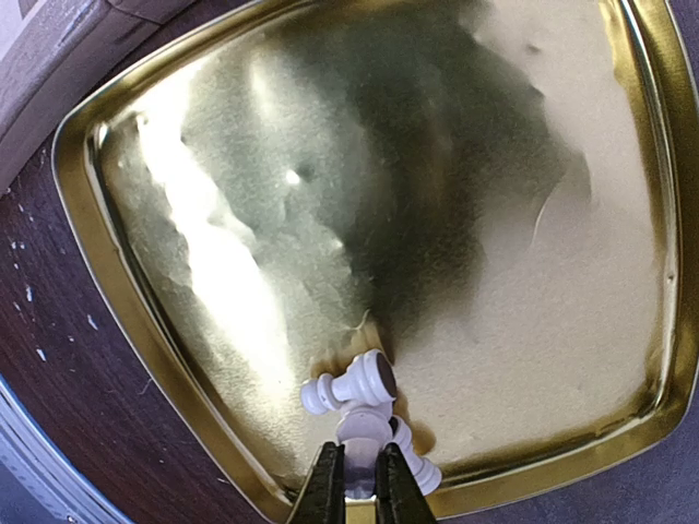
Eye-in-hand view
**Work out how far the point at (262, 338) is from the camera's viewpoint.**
about 11.0cm

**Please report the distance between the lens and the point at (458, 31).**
about 7.6cm

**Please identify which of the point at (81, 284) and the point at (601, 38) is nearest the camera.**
the point at (601, 38)

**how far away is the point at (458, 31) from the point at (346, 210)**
about 5.4cm

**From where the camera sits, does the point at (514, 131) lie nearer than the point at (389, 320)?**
yes

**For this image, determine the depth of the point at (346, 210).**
about 9.4cm

